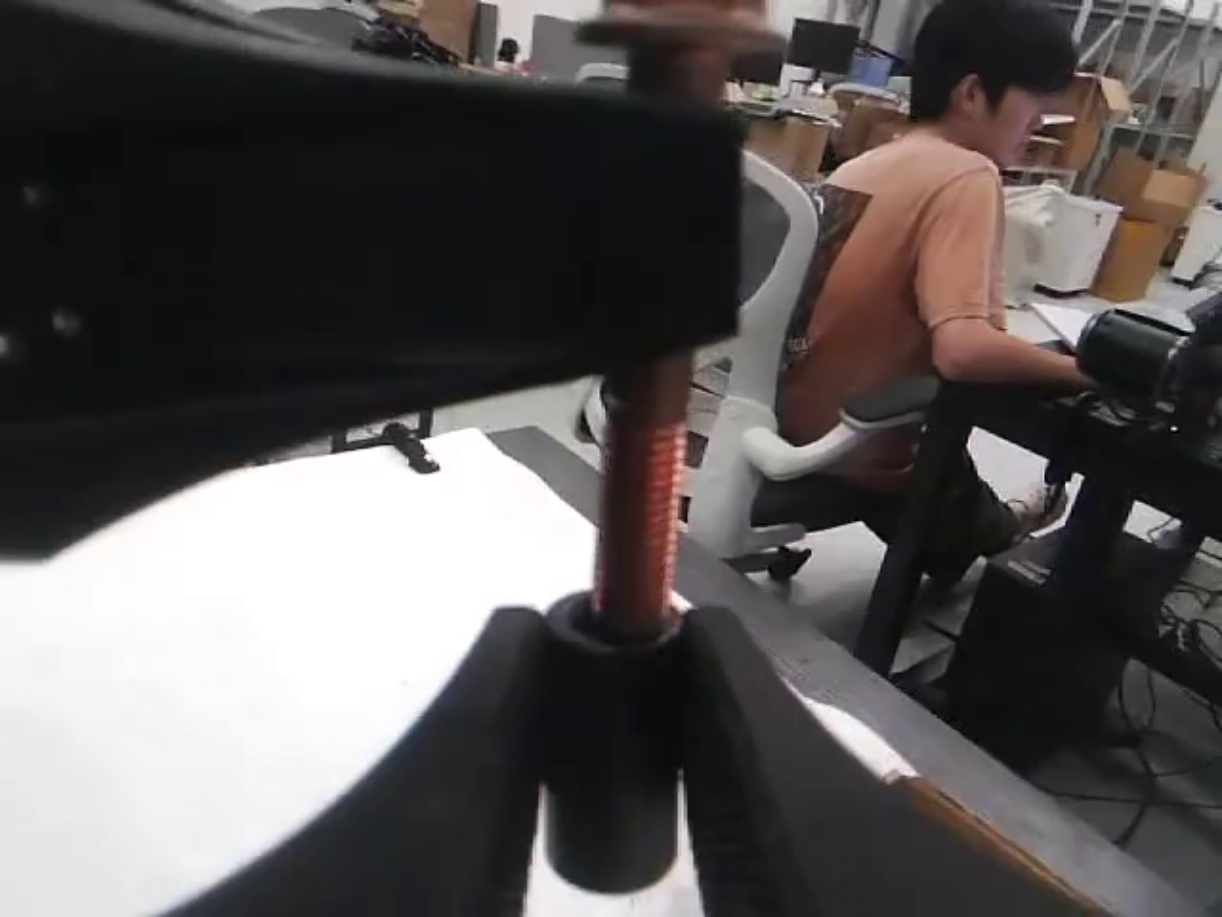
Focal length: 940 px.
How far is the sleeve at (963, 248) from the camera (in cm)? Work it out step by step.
Real span ≈ 11.2 cm
Opposite edges: (917, 246), (995, 251)
Apparent span = √((995 − 917)² + (251 − 246)²) = 78 px
Distance from the camera = focal length × real span ÷ apparent span = 940 × 11.2 ÷ 78 = 135.0 cm
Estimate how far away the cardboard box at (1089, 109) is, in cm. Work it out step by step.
Real span ≈ 50.4 cm
Opposite edges: (1059, 149), (1114, 78)
Apparent span = √((1114 − 1059)² + (149 − 78)²) = 90 px
Distance from the camera = focal length × real span ÷ apparent span = 940 × 50.4 ÷ 90 = 526.4 cm
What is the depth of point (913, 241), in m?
1.43
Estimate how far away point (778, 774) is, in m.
0.08
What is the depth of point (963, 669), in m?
1.63
